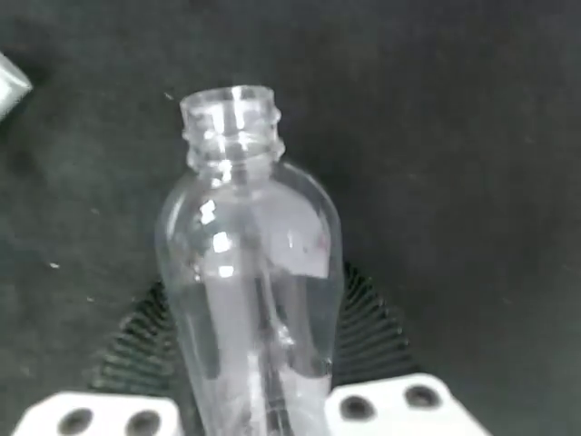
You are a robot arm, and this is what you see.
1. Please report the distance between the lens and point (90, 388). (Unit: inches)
About 3.2 in from the camera.
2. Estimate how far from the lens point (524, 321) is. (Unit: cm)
It's roughly 14.8 cm from the lens.
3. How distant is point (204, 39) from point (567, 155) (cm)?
Estimated: 12.2 cm.
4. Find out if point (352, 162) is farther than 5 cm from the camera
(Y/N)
Y
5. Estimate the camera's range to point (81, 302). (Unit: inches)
About 4.9 in from the camera.
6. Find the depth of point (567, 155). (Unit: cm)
Around 13.8 cm.
